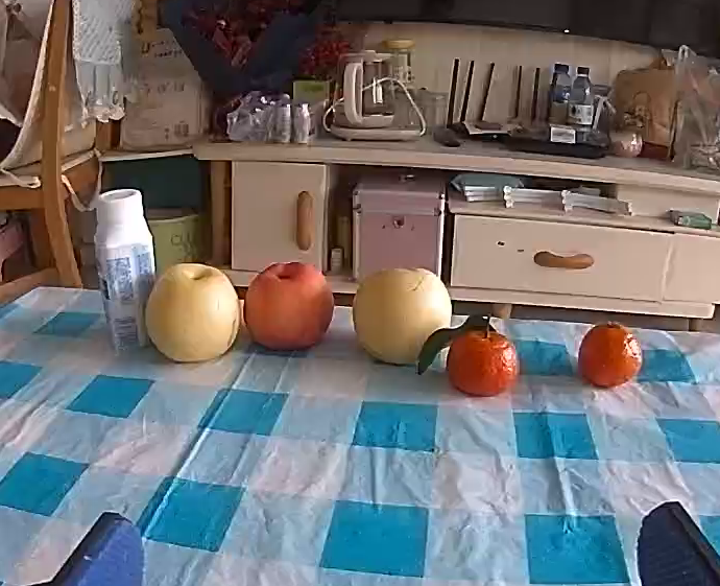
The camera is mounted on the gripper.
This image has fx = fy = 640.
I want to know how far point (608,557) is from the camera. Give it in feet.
1.0
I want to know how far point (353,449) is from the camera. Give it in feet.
1.3
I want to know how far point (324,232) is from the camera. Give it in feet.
5.1
